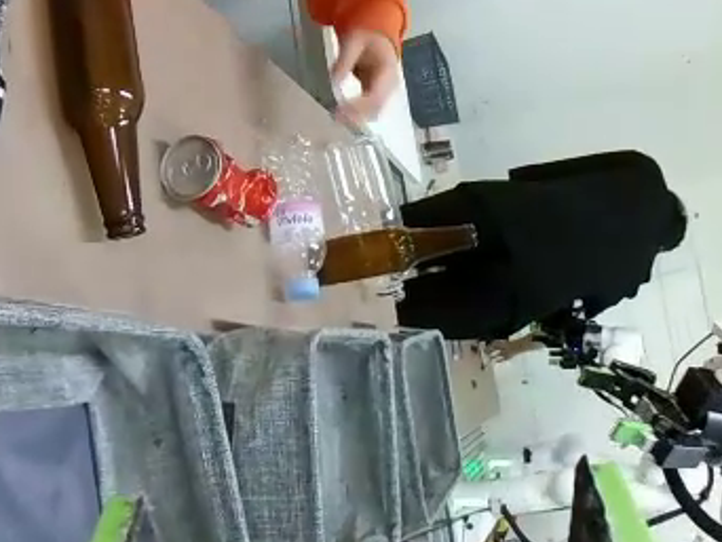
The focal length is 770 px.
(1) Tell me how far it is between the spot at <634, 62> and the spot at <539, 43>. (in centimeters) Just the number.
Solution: 60.3
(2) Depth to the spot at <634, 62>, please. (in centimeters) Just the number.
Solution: 358.8
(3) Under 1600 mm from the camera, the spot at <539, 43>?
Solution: Nope.
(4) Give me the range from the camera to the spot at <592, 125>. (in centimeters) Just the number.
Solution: 395.0
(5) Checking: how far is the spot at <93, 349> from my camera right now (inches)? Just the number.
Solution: 16.4
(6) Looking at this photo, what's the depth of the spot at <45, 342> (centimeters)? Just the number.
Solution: 37.4
